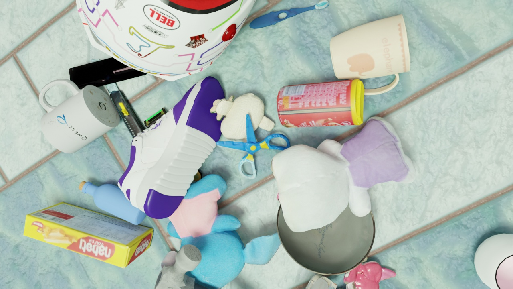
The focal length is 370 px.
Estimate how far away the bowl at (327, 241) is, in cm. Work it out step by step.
Edge pixels: (278, 235), (375, 235)
Real size ≈ 15.5 cm
Apparent size = 375 − 278 = 97 px
Depth = focal length × real size ÷ apparent size = 370 × 15.5 ÷ 97 = 59.1 cm
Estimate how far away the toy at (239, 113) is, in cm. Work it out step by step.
Edge pixels: (216, 119), (263, 102)
Real size ≈ 8.2 cm
Apparent size = √((263 − 216)² + (119 − 102)²) = 50 px
Depth = focal length × real size ÷ apparent size = 370 × 8.2 ÷ 50 = 60.7 cm
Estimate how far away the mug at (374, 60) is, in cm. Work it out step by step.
Edge pixels: (333, 68), (409, 49)
Real size ≈ 11.7 cm
Apparent size = √((409 − 333)² + (68 − 49)²) = 78 px
Depth = focal length × real size ÷ apparent size = 370 × 11.7 ÷ 78 = 55.5 cm
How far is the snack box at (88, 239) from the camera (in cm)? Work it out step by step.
Edge pixels: (26, 215), (145, 250)
Real size ≈ 22.6 cm
Apparent size = √((145 − 26)² + (250 − 215)²) = 124 px
Depth = focal length × real size ÷ apparent size = 370 × 22.6 ÷ 124 = 67.4 cm
